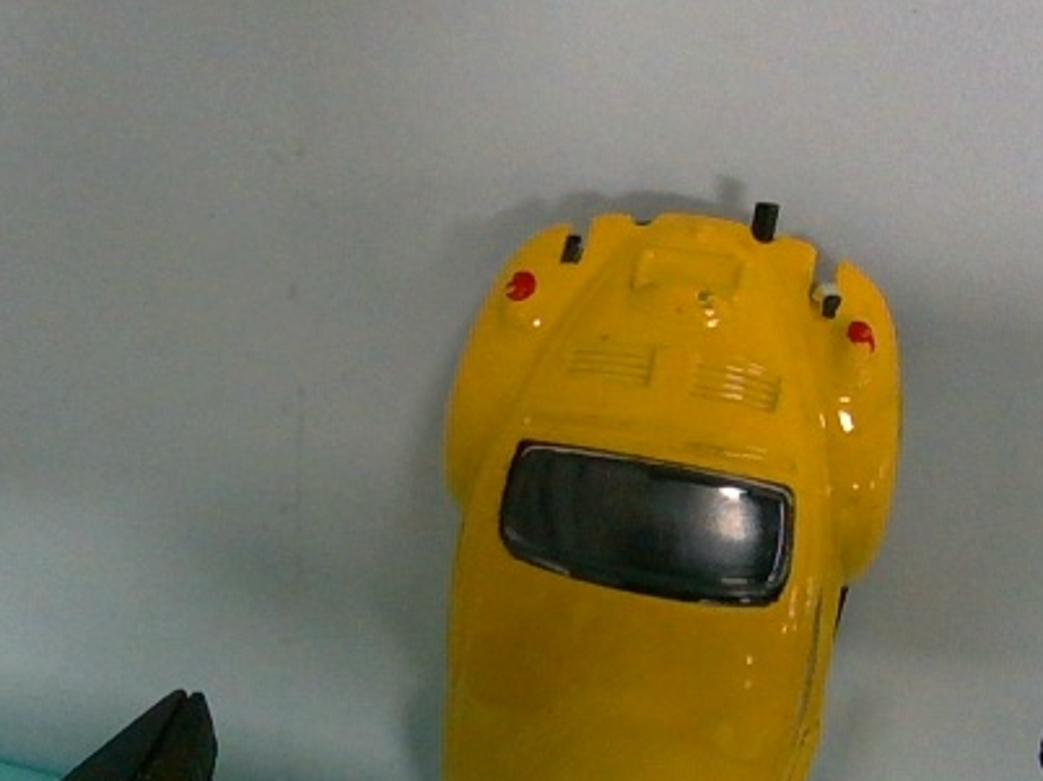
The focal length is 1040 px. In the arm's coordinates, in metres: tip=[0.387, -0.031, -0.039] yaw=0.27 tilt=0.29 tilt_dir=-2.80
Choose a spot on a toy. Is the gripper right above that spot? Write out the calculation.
Toy: pixel (670, 439)
Spot straight below the gripper: (608, 699)
Gap right in the picture ≈ 0.002 m
Gap up in the picture ≈ 0.027 m
Picture right, in the arm's axes = (cos(yaw), sin(yaw)) = (cos(0.27), sin(0.27)) = (0.964, 0.267)
Picture up, in the arm's axes = (-sin(yaw), cos(yaw)) = (-0.267, 0.964)
Move = gap right * picture right + gap up * picture up = 0.002 * (0.964, 0.267) + 0.027 * (-0.267, 0.964) = (-0.005, 0.027) m
New position = tip + move = (0.387, -0.031) + (-0.005, 0.027) = (0.382, -0.004) m
Length of the move = sqrt((-0.005)^2 + 0.027^2) = 0.027 m
Lined up (within 0.02 m)? 0.027 >= 0.02, so no
